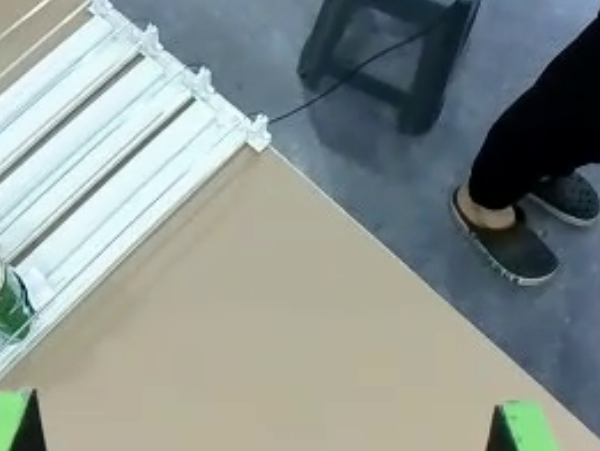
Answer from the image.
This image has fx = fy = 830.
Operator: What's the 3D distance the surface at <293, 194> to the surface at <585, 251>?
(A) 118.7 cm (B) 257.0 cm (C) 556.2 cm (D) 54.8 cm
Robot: A
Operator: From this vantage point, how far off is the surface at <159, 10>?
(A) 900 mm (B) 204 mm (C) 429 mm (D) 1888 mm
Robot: D
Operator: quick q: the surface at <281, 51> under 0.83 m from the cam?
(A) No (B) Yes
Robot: A
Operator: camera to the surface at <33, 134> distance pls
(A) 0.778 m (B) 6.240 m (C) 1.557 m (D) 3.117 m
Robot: A
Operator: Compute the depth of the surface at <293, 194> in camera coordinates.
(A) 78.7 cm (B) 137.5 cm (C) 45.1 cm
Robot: A
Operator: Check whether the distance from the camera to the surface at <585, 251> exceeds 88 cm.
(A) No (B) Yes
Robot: B
